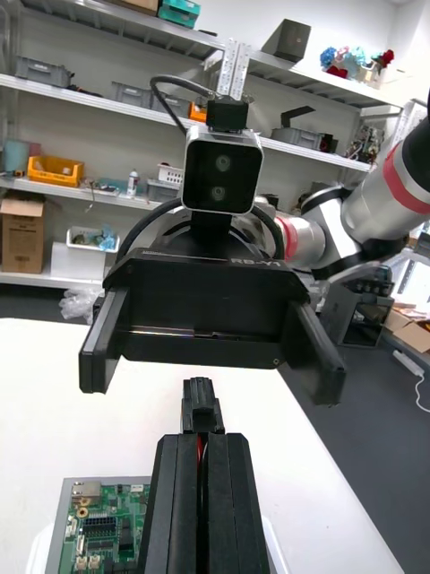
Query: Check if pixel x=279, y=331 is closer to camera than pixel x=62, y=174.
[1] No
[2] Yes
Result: [2]
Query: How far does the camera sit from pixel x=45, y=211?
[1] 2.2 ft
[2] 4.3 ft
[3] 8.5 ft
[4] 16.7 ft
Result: [3]
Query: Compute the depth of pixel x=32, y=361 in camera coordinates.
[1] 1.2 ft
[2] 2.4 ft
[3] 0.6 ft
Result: [2]
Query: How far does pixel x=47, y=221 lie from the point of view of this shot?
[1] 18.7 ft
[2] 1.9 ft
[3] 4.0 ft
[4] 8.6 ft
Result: [4]
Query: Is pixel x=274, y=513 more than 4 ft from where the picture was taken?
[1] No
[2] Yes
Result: [1]
